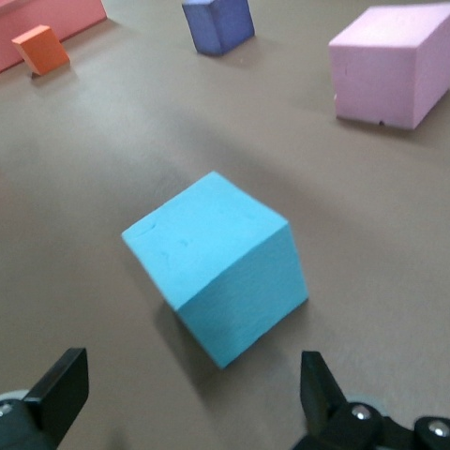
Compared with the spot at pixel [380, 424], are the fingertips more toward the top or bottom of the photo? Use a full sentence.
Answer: The fingertips are nearer the top of the photo than the spot at pixel [380, 424].
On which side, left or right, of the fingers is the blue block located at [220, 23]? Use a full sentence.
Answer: Relative to the gripper, the blue block located at [220, 23] is on the right.
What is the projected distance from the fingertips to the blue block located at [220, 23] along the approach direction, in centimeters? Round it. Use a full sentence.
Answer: Counting only the direction the gripper points, the blue block located at [220, 23] is ahead of the jaw tips by 33 cm.
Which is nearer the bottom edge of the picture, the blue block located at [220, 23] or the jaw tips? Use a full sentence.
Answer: The jaw tips are closer to the bottom edge than the blue block located at [220, 23].
